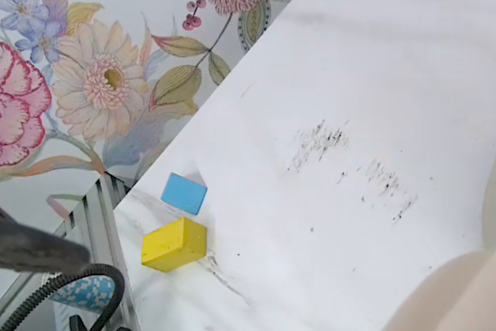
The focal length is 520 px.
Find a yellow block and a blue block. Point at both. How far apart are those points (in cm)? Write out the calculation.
Yellow block: pixel (172, 245), depth ≈ 48.0 cm
Blue block: pixel (183, 193), depth ≈ 51.9 cm
Difference in the image plane ≈ 4.8 cm
Depth difference = 51.9 - 48.0 = 3.9 cm
Straight-line distance = √(difference in the image plane² + depth difference²) = √(4.8² + 3.9²) = 6.2 cm
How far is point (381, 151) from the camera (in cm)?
40.2
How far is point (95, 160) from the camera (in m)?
0.650
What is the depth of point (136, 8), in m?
0.548
